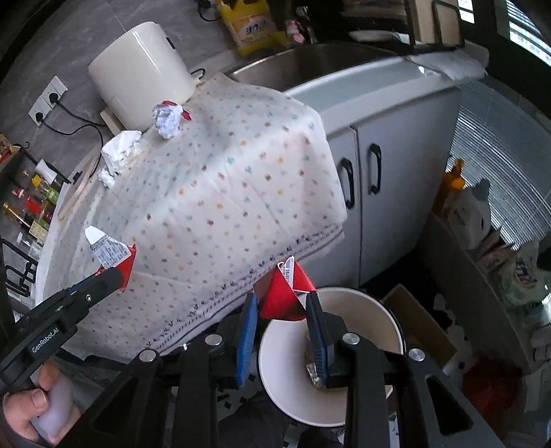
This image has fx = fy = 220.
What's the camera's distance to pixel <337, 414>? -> 25.8 cm
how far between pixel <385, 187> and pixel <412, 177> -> 9.7 cm
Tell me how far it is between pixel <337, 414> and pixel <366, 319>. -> 18.5 cm
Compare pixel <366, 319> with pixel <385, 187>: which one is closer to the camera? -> Pixel <366, 319>
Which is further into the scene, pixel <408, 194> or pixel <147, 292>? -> Pixel <408, 194>
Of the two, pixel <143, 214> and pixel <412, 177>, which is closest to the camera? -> Pixel <143, 214>
